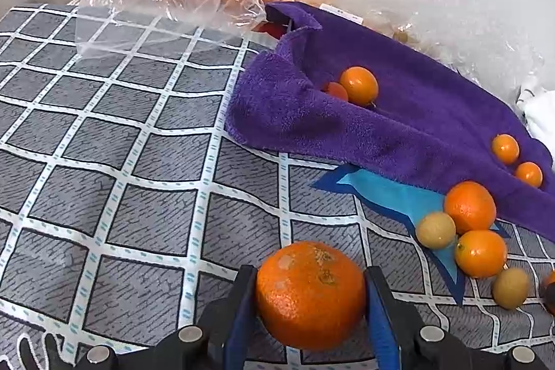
(1) Compared with the right side of the image, does the left side show less or more of the cloth at x=58, y=156?
Solution: more
(2) If the hand sits mid-frame, which side of it, right or left, has more room to spare because of the cloth at x=58, y=156?
Solution: right
